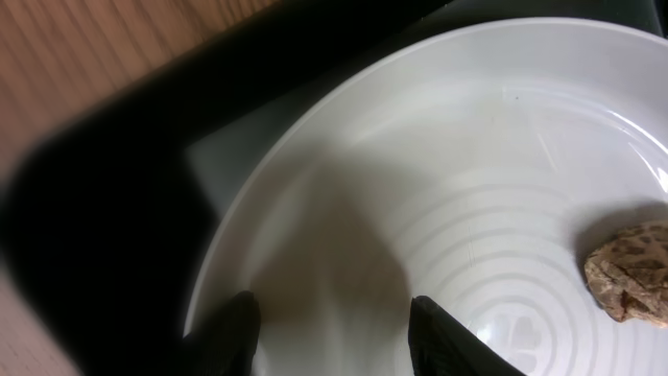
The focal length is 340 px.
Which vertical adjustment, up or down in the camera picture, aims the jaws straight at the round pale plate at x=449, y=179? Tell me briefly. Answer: Direction: up.
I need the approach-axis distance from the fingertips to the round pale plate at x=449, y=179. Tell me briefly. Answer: Looks like 2.3 cm.
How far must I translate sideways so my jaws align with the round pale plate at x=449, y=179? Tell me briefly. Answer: Just about 3.6 cm to the right.
